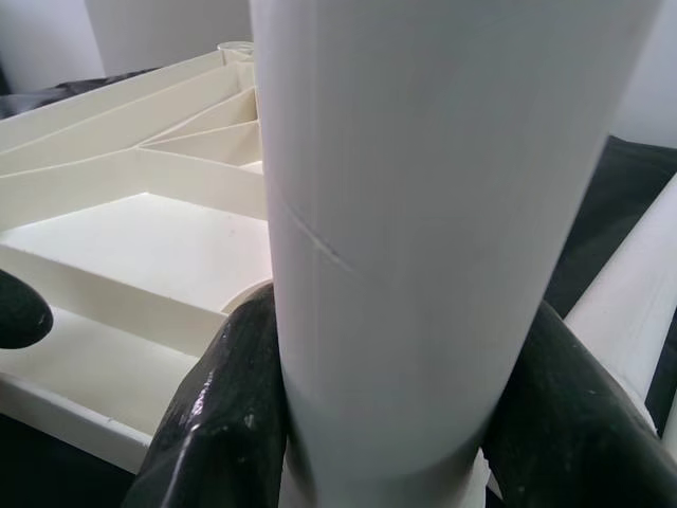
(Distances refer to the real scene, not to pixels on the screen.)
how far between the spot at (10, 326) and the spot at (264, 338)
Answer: ~9.3 centimeters
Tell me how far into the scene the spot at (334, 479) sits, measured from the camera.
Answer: ~6.6 centimeters
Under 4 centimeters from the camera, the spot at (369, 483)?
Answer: no
